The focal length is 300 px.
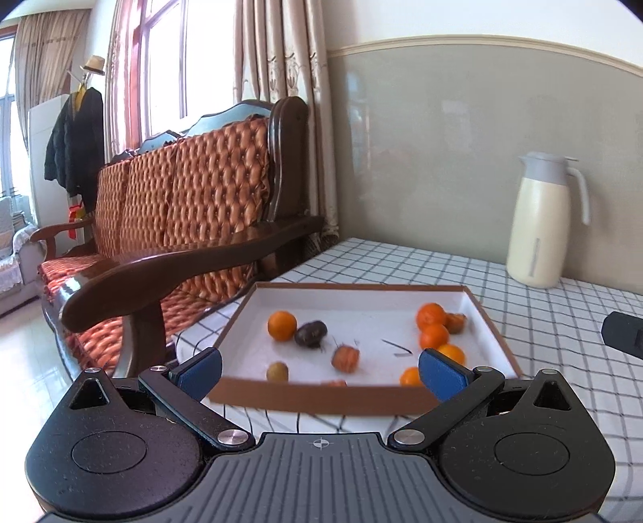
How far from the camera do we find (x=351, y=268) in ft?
2.06

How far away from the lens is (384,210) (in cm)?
78.6

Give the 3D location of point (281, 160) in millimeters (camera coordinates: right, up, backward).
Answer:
(-99, 294, -700)

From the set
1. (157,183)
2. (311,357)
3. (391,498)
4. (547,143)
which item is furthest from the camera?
(157,183)

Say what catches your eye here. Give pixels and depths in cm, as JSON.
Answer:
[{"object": "stem", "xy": [398, 346], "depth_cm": 37.5}, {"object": "dark purple fruit", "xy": [310, 333], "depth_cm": 36.5}, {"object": "cream thermos jug", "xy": [541, 221], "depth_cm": 45.5}]

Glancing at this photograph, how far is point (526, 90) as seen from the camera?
18.31 inches

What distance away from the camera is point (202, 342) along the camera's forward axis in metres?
0.40

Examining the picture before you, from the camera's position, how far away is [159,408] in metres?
0.07

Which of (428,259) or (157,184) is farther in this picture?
(157,184)

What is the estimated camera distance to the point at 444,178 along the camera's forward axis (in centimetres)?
66.5

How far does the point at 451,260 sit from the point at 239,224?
536 mm

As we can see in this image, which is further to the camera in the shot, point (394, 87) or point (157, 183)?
point (157, 183)

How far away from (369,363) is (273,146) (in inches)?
22.95

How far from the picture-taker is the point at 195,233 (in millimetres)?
864

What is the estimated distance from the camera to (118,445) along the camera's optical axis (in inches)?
1.89

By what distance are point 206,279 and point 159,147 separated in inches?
27.18

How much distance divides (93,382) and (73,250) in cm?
196.8

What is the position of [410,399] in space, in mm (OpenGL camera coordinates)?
(83, -113, -257)
